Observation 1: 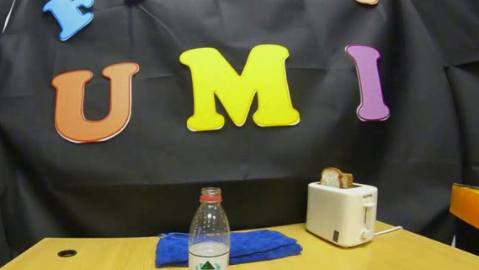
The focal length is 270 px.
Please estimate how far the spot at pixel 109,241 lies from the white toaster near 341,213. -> Approximately 63.6 cm
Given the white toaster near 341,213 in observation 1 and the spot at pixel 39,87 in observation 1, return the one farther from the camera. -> The spot at pixel 39,87 in observation 1
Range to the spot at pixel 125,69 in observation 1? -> Approximately 78.5 cm
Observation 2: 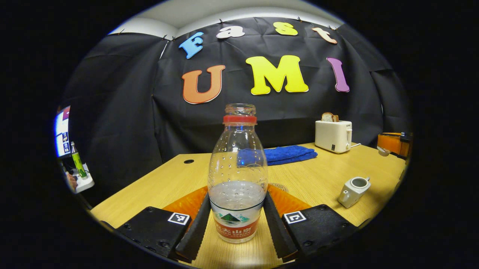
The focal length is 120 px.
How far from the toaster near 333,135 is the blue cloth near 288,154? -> Approximately 25.1 cm
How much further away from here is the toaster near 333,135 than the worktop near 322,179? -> Approximately 16.6 cm
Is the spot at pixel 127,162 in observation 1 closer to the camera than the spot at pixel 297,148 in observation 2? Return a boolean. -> False
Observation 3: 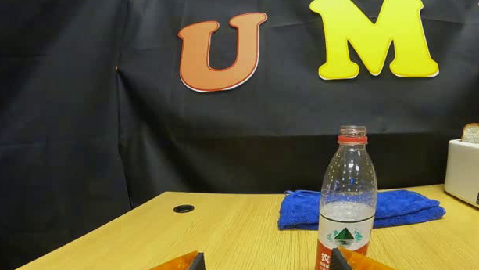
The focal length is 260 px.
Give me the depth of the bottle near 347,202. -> Approximately 20.8 cm
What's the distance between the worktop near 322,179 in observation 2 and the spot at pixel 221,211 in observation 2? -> Approximately 31.0 cm
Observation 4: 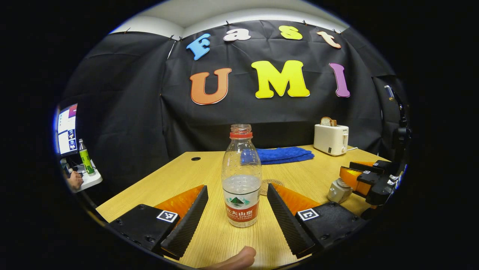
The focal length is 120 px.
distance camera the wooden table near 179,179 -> Approximately 36.6 cm
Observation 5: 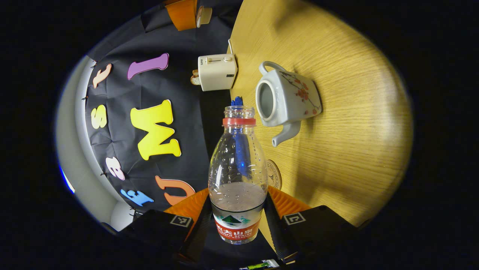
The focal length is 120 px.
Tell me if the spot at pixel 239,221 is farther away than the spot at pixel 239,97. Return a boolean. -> False
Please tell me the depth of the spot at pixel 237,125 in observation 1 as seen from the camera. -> Approximately 79.0 cm
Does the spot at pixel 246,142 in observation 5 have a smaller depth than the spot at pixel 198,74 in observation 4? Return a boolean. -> True
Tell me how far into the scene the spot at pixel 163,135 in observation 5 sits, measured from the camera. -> Approximately 56.9 cm
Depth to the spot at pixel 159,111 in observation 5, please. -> Approximately 54.0 cm
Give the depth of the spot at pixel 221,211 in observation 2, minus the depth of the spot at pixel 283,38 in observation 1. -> -76.4 cm
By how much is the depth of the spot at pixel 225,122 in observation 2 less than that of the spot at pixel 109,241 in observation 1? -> 53.3 cm
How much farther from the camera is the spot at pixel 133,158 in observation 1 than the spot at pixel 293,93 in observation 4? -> 11.1 cm
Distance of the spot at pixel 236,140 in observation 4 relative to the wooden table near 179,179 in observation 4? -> Approximately 34.7 cm
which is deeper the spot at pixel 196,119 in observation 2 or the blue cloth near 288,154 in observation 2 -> The spot at pixel 196,119 in observation 2
